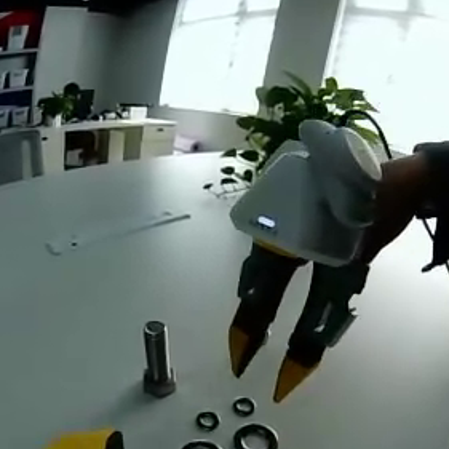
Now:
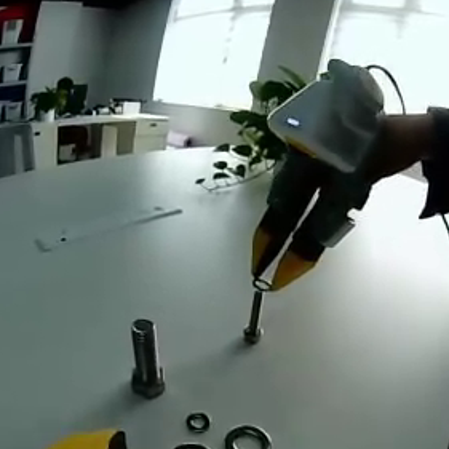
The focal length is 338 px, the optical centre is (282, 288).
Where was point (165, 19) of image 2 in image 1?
[170, 25]
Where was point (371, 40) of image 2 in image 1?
[376, 43]
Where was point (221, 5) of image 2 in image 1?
[226, 10]
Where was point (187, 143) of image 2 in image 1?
[194, 147]
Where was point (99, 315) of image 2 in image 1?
[110, 318]
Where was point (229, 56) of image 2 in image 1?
[235, 60]
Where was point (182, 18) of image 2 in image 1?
[188, 23]
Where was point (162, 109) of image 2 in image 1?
[168, 114]
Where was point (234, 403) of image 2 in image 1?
[243, 402]
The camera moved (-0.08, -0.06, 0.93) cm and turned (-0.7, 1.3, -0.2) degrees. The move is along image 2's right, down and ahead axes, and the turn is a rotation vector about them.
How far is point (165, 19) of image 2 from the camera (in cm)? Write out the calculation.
Same point in image 1: (170, 25)
Lens distortion: too large to triangulate
Estimated depth ≈ 304.2 cm
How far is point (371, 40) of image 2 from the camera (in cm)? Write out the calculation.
Same point in image 1: (376, 43)
Lens distortion: too large to triangulate
Estimated depth ≈ 211.4 cm
